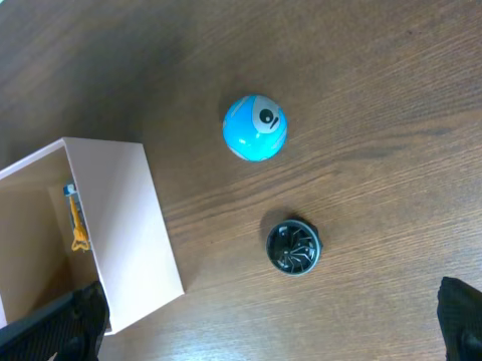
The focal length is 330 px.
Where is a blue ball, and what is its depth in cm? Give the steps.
Position in the image: (254, 124)
Opposite edges: (232, 105), (277, 151)
Size in pixels = sqrt((277 - 232)**2 + (151 - 105)**2) = 64 px
Real size ~ 5.7 cm
Distance = focal length * real size / size in pixels = 330 * 5.7 / 64 = 29.4 cm
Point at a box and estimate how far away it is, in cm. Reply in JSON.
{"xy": [16, 209], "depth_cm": 42.2}
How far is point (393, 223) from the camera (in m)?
0.29
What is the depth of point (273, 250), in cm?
31.4
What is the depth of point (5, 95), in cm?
50.4
